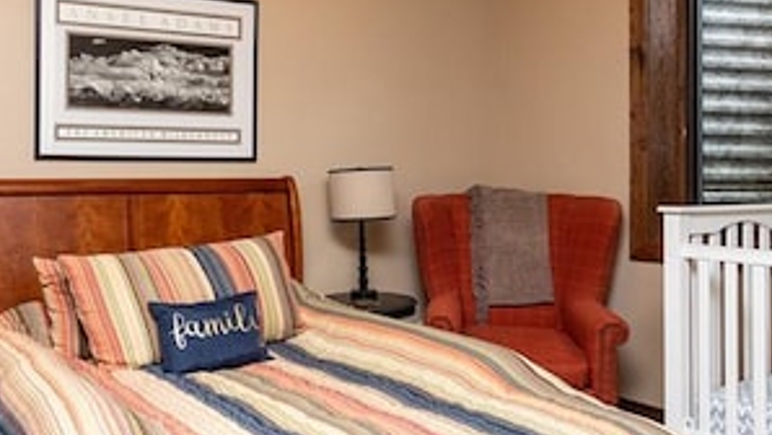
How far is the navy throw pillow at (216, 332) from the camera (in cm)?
277.5
